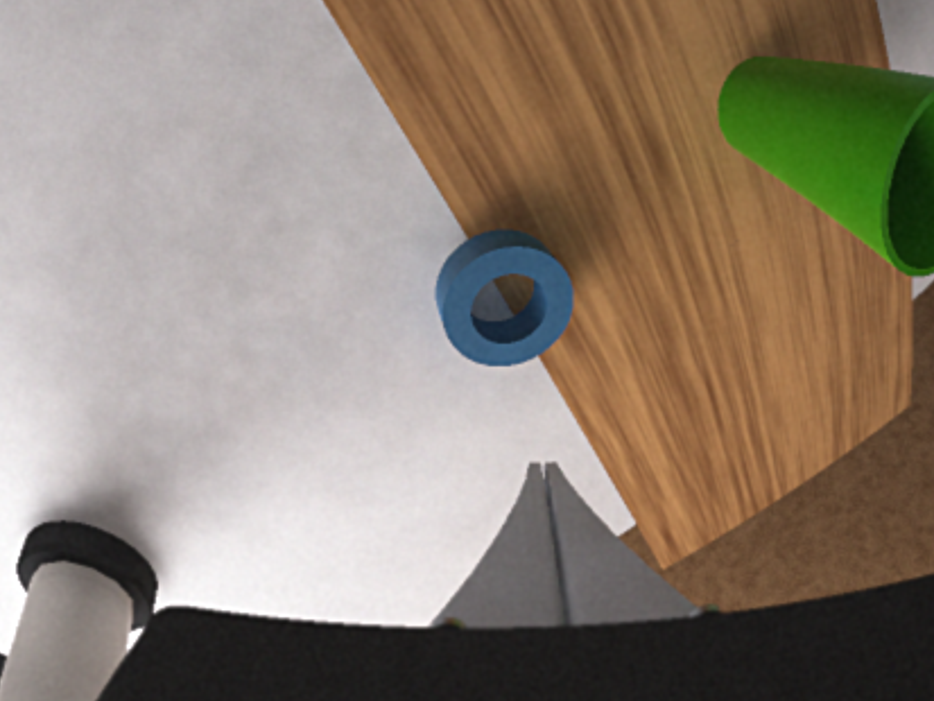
Find the gripper displacement, left-right and up-down in the camera view, that aligns it with the cup at pixel column 858, row 145. In cm, please. Answer in a sentence. -> The offset is 9.9 cm right and 8.5 cm up.
In this picture, the surface at column 46, row 313 is left of the gripper or right? Answer in a sentence. -> That's left.
need to line the fingers up with the surface at column 243, row 21, which way, left or right? Tell me briefly. -> Left!
